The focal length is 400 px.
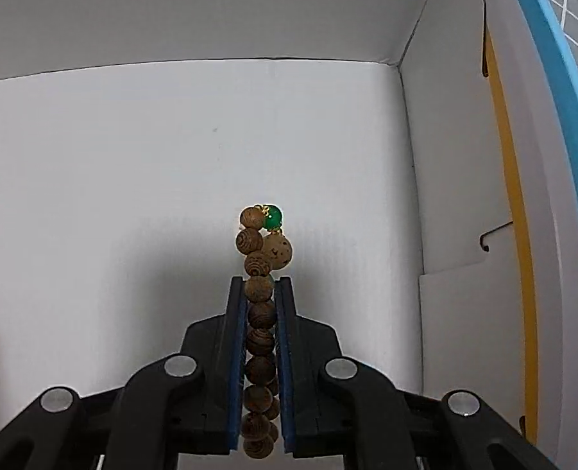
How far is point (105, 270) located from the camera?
17.0 cm

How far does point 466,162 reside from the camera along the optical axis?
12.9cm

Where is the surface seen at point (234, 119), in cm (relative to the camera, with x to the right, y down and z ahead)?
(-2.7, -5.6, 18.7)

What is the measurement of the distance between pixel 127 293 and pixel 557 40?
185 mm

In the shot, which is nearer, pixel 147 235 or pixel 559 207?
pixel 559 207

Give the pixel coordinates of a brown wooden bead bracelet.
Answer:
(259, 328)

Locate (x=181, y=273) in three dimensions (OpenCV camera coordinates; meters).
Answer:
(-0.047, 0.018, 0.171)

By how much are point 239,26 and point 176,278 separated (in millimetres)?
122

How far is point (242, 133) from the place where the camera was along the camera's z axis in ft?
0.608

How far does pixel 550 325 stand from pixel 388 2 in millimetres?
145

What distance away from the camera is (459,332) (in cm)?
13.4

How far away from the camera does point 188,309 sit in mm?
169

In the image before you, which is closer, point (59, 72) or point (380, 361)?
point (380, 361)

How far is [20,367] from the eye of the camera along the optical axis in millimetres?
158

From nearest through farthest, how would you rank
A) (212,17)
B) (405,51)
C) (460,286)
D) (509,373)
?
(509,373), (460,286), (212,17), (405,51)

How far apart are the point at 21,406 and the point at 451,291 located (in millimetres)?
208

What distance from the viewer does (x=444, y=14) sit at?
0.130 m

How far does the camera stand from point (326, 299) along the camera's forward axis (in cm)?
17.2
